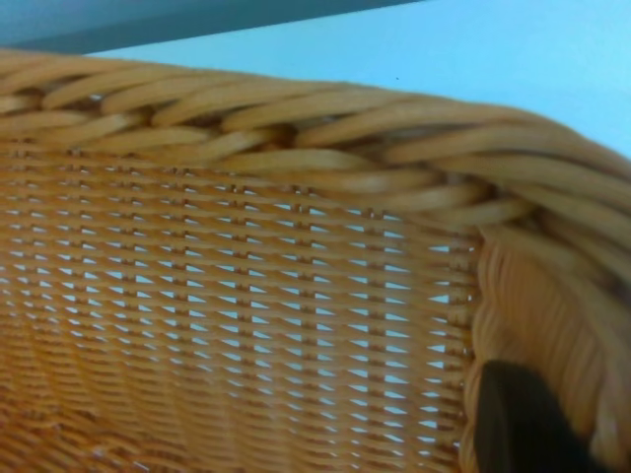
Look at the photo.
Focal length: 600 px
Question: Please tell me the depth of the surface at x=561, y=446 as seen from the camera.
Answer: Its depth is about 8.7 centimeters.

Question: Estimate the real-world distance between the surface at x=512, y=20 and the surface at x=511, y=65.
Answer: Close to 3.1 centimeters.

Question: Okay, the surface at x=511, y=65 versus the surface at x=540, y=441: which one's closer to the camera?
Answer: That would be the surface at x=540, y=441.

